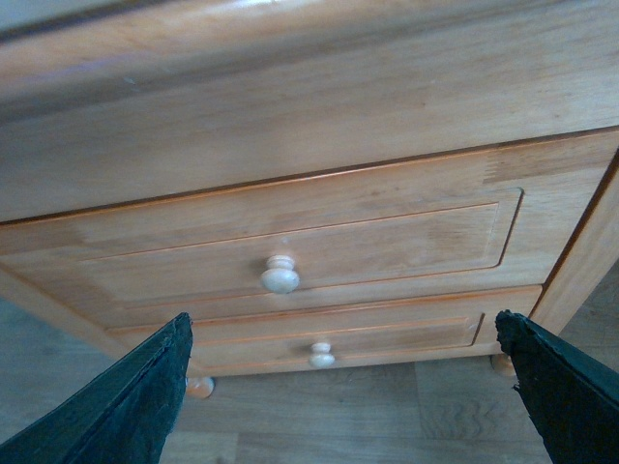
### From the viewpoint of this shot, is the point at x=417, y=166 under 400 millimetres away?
Yes.

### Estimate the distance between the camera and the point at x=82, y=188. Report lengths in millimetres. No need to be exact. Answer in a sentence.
As far as I can tell, the point at x=82, y=188 is 195 millimetres from the camera.

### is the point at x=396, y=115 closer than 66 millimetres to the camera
No.

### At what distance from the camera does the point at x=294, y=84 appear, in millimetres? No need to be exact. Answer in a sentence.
Relative to the camera, the point at x=294, y=84 sits at a depth of 149 millimetres.

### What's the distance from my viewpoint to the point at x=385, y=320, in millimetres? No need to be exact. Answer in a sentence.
The distance between the lens and the point at x=385, y=320 is 327 millimetres.

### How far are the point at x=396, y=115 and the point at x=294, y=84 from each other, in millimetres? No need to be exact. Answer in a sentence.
The segment joining the point at x=396, y=115 and the point at x=294, y=84 has a length of 45 millimetres.

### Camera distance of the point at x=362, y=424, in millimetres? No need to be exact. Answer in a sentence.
The camera is separated from the point at x=362, y=424 by 492 millimetres.

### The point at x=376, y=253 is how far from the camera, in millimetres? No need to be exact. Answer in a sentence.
The distance between the camera and the point at x=376, y=253 comes out to 246 millimetres.

